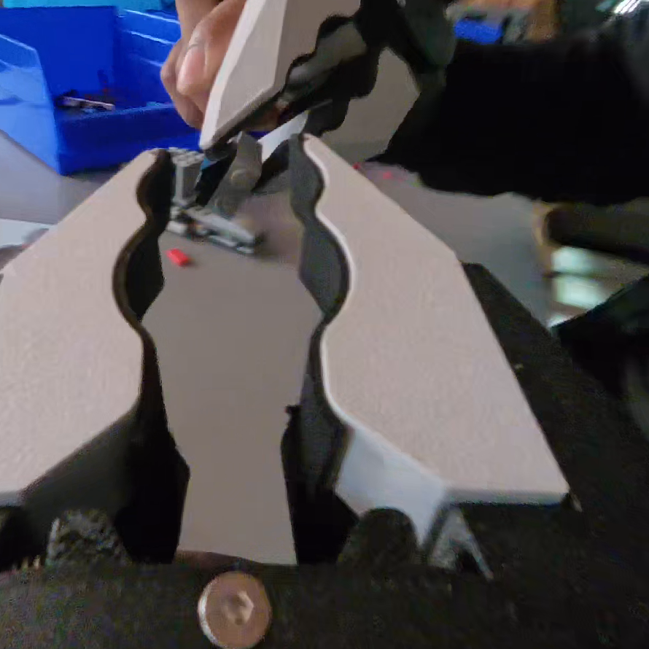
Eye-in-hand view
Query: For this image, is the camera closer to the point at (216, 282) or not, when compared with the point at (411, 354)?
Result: No
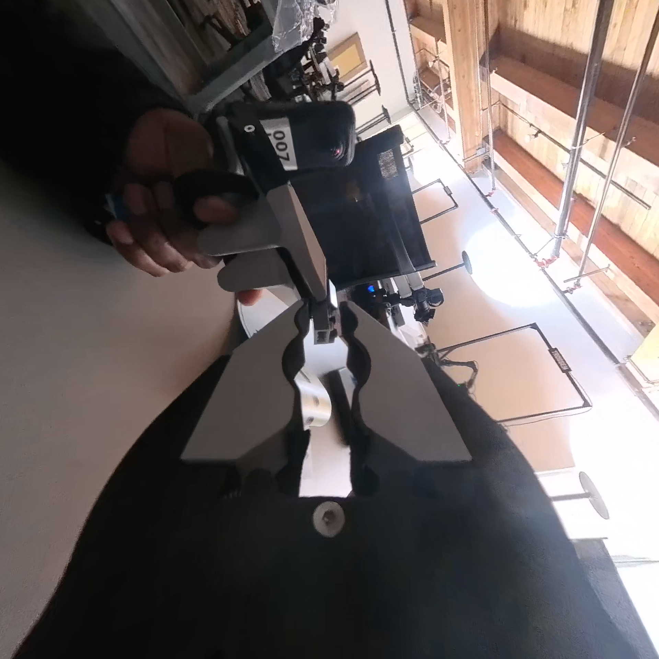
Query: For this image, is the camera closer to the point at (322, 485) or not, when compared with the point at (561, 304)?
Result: Yes
